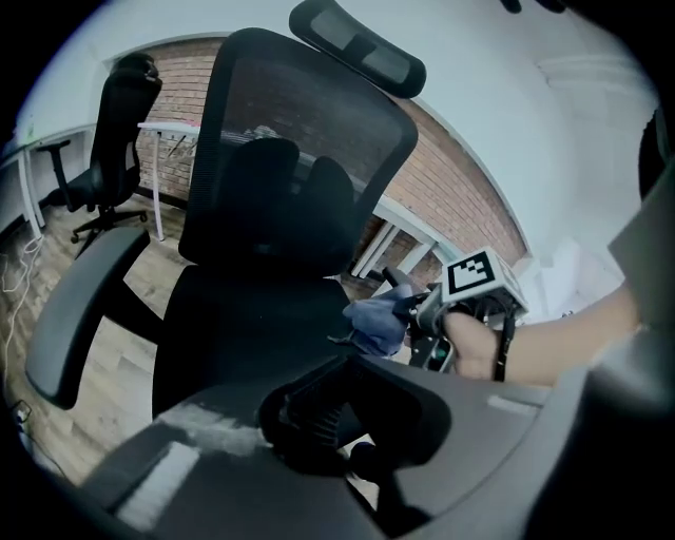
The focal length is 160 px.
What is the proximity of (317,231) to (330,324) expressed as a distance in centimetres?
24.6

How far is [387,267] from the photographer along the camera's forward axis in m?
0.39

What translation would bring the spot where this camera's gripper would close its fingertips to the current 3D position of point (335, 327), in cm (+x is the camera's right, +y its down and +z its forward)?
(-2.6, 7.6, 30.0)

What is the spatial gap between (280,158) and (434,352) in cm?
40.5

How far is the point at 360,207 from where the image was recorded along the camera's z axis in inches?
15.85

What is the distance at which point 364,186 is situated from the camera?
373 millimetres

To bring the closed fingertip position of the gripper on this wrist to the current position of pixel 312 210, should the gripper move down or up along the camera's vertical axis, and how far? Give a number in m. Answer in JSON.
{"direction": "up", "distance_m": 0.217}

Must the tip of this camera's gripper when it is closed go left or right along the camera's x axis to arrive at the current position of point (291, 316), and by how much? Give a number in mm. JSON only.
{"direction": "left", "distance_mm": 134}

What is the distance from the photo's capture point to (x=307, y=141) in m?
0.26

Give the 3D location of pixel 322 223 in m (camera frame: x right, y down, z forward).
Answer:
(-0.052, -0.142, 0.387)

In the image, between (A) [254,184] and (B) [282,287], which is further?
(B) [282,287]

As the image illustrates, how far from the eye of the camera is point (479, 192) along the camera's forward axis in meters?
1.00

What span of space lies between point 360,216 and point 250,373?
17.54 inches

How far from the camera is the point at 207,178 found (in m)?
0.22

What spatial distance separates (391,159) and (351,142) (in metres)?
0.12

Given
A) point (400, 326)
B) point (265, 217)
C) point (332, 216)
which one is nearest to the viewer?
point (400, 326)

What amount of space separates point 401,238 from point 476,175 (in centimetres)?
84.3

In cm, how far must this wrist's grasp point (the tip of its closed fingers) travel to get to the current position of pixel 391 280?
29.2

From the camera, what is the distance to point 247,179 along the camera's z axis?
0.25 meters

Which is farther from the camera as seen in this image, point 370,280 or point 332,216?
point 370,280

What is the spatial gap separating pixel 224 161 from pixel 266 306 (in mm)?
321

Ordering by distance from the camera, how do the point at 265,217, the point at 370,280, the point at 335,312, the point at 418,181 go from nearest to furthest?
the point at 265,217 → the point at 335,312 → the point at 418,181 → the point at 370,280

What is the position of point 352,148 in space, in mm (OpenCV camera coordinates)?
(23, -305, 307)

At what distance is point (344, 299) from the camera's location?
50.2cm

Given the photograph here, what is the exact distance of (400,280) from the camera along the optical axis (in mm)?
373

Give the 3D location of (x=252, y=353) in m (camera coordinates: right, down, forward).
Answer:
(-0.177, 0.148, 0.271)

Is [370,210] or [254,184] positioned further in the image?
[370,210]
